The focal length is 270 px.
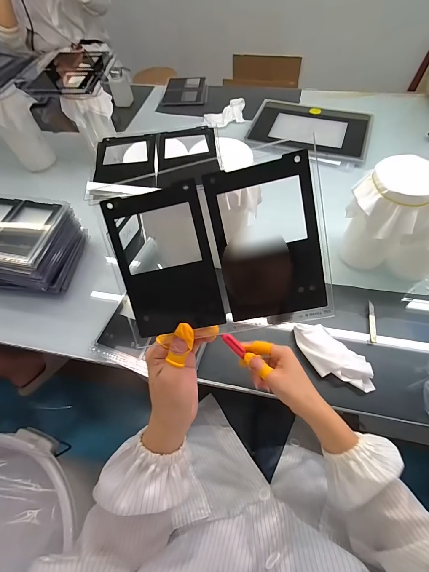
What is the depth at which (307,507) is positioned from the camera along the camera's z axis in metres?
0.422

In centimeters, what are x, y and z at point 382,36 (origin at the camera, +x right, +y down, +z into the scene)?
(103.1, -153.2, 166.6)

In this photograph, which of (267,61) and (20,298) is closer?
(20,298)

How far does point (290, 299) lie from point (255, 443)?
1.359 feet

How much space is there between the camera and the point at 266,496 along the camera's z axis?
0.410 metres

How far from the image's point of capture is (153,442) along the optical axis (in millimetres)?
281

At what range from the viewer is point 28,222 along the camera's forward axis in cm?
57.6

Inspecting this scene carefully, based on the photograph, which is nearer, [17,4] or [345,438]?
[345,438]

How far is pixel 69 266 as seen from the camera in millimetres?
603

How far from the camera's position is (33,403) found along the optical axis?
1040 millimetres

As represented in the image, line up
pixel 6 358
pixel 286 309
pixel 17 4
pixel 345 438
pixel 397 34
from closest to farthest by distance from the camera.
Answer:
pixel 286 309, pixel 345 438, pixel 6 358, pixel 17 4, pixel 397 34

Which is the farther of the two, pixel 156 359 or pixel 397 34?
pixel 397 34

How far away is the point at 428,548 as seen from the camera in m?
0.286

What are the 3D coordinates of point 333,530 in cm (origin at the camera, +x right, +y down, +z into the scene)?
(16.7, 34.5, 38.3)

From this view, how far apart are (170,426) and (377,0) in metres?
2.463

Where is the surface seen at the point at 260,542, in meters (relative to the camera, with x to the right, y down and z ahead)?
(0.056, 0.314, 0.333)

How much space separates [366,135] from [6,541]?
1391 millimetres

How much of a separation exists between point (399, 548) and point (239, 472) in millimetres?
226

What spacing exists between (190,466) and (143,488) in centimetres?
23.0

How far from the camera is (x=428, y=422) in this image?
432 mm

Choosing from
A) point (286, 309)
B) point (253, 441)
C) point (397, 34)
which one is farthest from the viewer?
point (397, 34)

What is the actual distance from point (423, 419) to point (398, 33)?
222.0cm

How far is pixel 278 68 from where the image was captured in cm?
182.9
